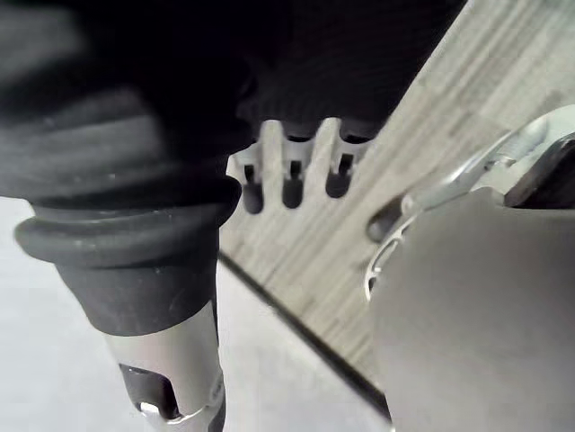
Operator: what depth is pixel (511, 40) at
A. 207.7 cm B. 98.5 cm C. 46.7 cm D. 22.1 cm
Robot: C
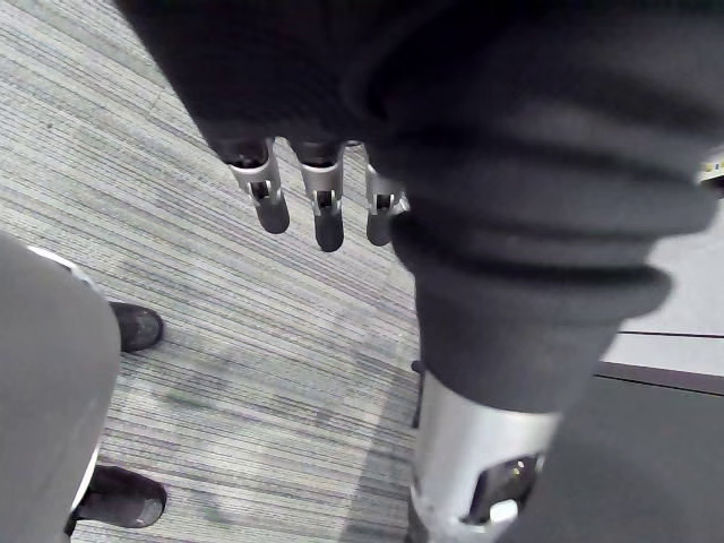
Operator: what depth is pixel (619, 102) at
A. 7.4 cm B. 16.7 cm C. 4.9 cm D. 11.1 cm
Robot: C
